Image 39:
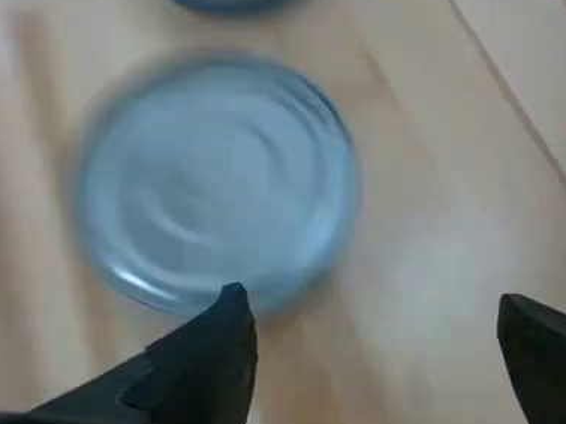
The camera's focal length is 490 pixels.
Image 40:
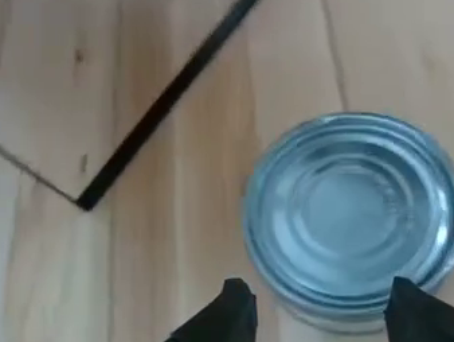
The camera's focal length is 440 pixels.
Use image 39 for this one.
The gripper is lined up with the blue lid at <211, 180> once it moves 5 cm left and 2 cm up.
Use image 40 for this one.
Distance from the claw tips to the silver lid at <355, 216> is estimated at 6 cm.
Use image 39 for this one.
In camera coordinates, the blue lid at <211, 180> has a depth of 14 cm.
